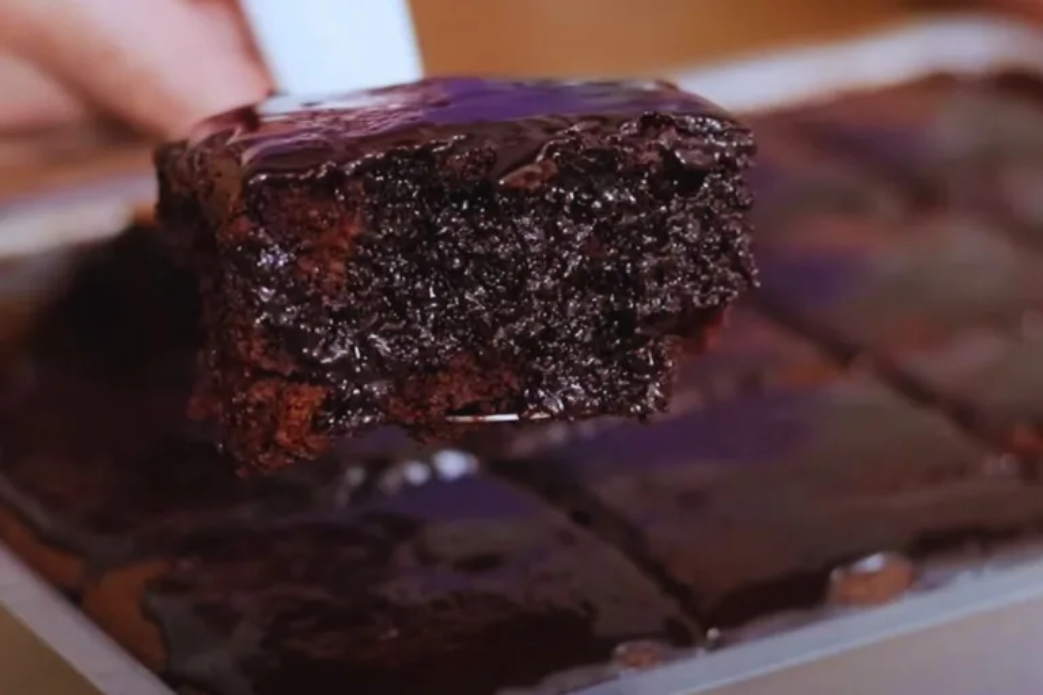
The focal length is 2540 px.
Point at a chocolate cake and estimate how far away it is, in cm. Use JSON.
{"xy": [455, 254], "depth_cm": 31.5}
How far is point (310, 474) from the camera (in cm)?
38.7
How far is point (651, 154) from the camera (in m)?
0.31
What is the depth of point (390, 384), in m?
0.32
